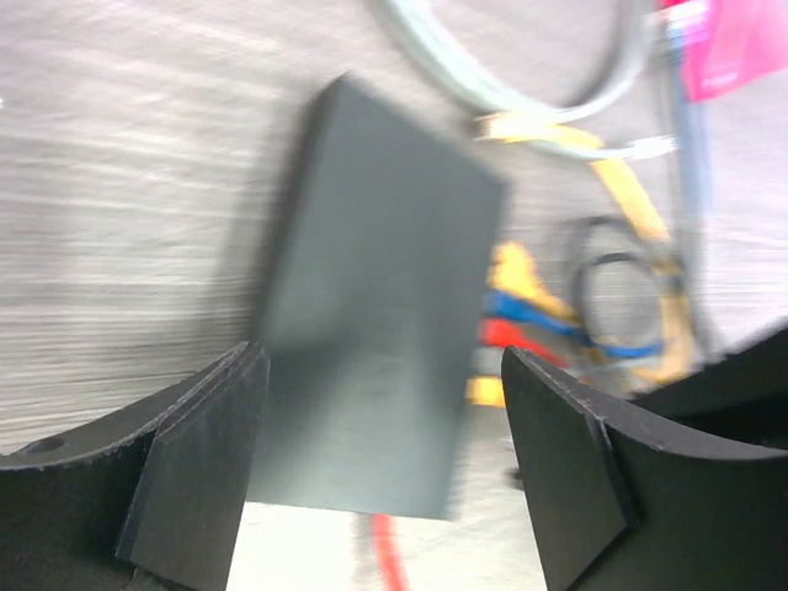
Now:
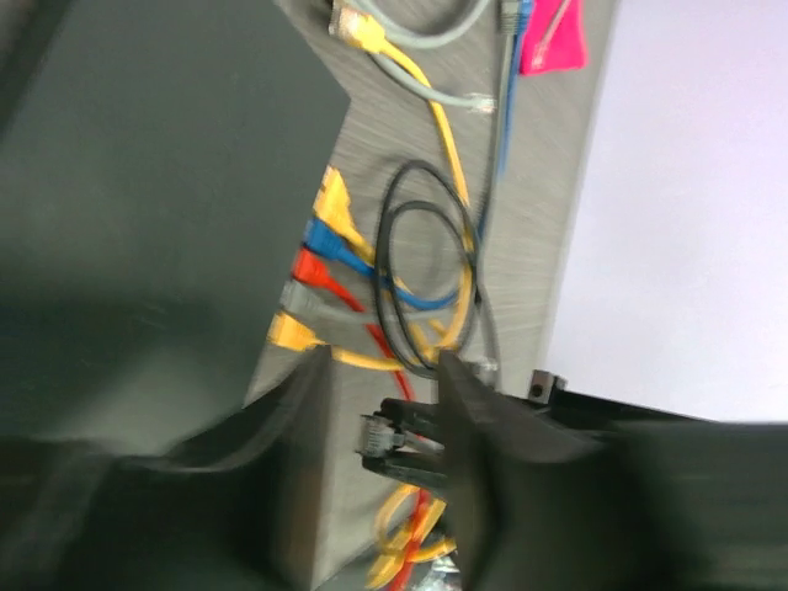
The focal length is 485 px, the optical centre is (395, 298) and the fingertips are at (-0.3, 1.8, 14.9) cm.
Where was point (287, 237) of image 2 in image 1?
[461, 314]
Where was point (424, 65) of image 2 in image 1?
[592, 129]
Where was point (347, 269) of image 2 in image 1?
[541, 328]
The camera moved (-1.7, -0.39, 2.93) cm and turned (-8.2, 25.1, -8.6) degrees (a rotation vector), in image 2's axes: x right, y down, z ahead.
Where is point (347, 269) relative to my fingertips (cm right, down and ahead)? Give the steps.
In image 1: (541, 328)
Lens distortion: small
Without the rotation = (541, 328) rotated by (8.2, -25.1, 8.6) degrees = (324, 263)
Disparity in x = 324 − 347 = -23 px
Pixels from centre = 324 − 395 = -71 px
Depth = (focal length × move right − pixels from centre × move ahead) ÷ disparity = (485 × (-1.7) − (-71) × 2.93) ÷ (-23) = (-824.5 − (-208.03)) ÷ (-23) = -616.47 ÷ (-23) = 26.8 cm
Right of the camera = (x − centre x) × depth ÷ focal length = (347 − 395) × 26.8 ÷ 485 = -2.7 cm
Down from the camera = (y − centre y) × depth ÷ focal length = (269 − 298) × 26.8 ÷ 485 = -1.6 cm
From the fingertips = (right, down, depth) − fingertips = (-2.7, -1.6, 26.8) − (-0.3, 1.8, 14.9) = (-2.4, -3.4, 11.9) cm
Is that point where the fingertips would close? no
